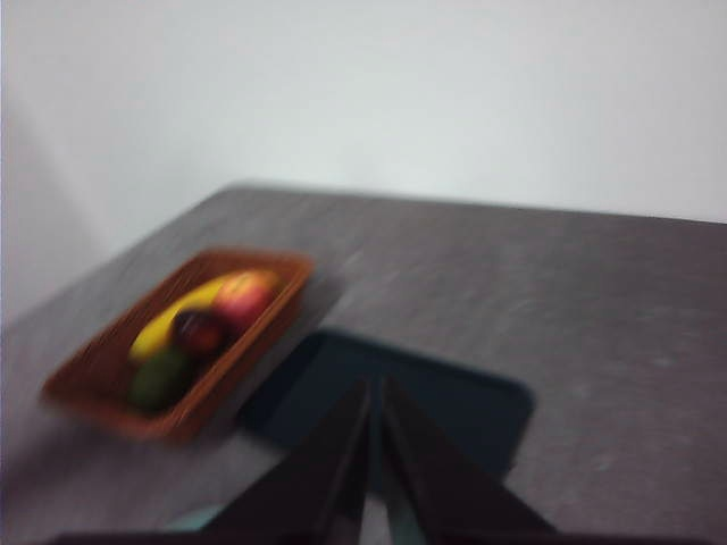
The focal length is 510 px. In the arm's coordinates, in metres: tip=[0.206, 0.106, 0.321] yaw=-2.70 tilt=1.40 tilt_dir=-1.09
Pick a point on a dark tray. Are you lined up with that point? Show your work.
Dark tray: at (483, 409)
Spot straight below the gripper: below the picture
Error right in the picture: about 0.049 m
Error up in the picture: about 0.260 m
Picture right, in the arm's axes = (cos(yaw), sin(yaw)) = (cos(-2.70), sin(-2.70)) = (-0.904, -0.427)
Picture up, in the arm's axes = (-sin(yaw), cos(yaw)) = (0.427, -0.904)
Move = error right * picture right + error up * picture up = 0.049 * (-0.904, -0.427) + 0.260 * (0.427, -0.904) = (0.067, -0.256) m
Target = tip + move = (0.206, 0.106) + (0.067, -0.256) = (0.273, -0.150) m
Distance to move = sqrt(0.067^2 + (-0.256)^2) = 0.265 m
Lined up (within 0.02 m)? 0.265 >= 0.02, so no
